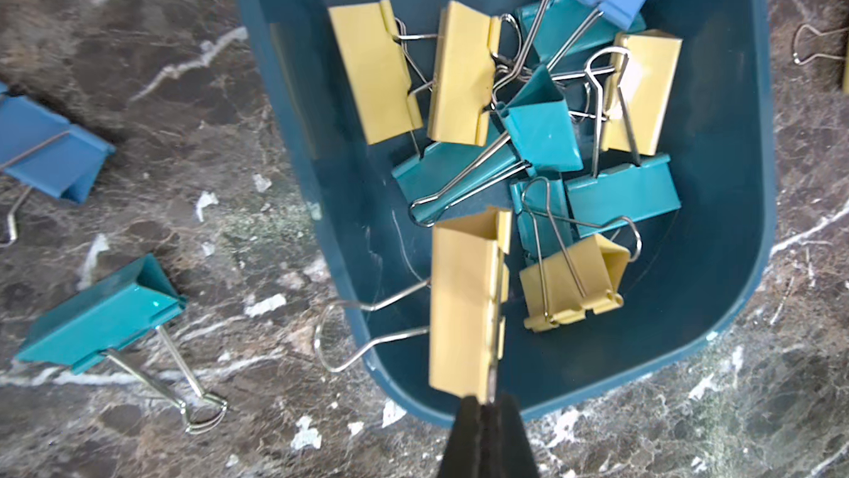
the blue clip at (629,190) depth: 20.1 centimetres
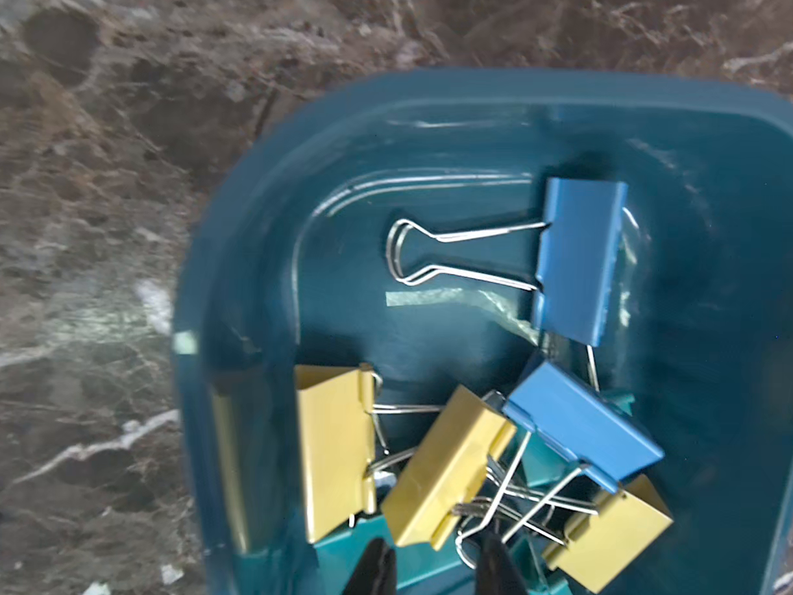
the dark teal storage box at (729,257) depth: 13.8 centimetres
